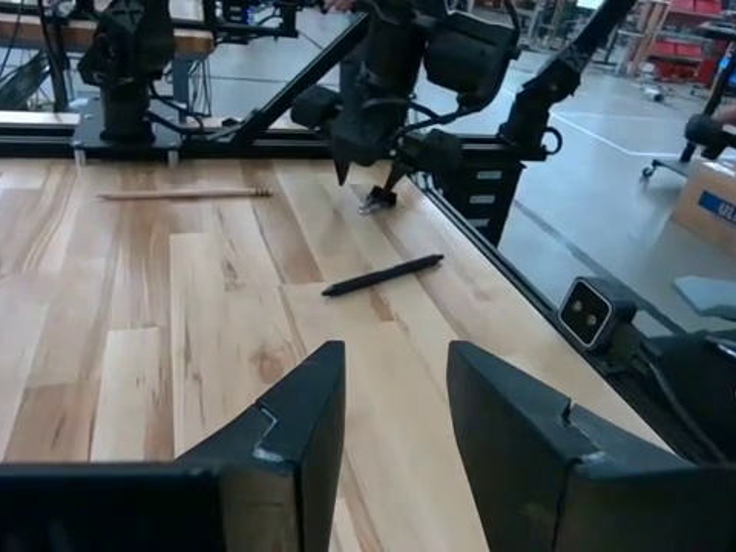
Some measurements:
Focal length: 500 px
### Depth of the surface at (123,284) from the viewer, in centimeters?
The depth is 41.2 centimeters.

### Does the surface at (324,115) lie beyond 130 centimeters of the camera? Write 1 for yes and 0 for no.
0

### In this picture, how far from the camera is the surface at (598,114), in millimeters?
Looks like 4710 millimeters.

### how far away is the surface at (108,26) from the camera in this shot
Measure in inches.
Estimated at 21.8 inches.

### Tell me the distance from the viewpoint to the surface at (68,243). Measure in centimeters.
The camera is 45.2 centimeters from the surface at (68,243).

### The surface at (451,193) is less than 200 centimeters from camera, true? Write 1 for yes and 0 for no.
1

